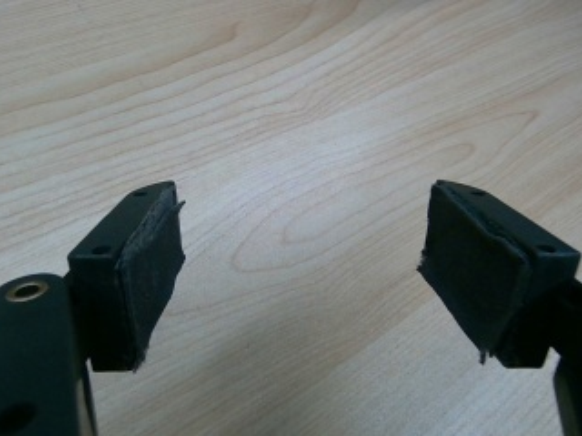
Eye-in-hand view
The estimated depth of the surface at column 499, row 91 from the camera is 212 millimeters.
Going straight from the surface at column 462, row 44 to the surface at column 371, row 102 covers 84 millimeters.
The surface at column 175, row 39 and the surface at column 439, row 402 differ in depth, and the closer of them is the surface at column 439, row 402.
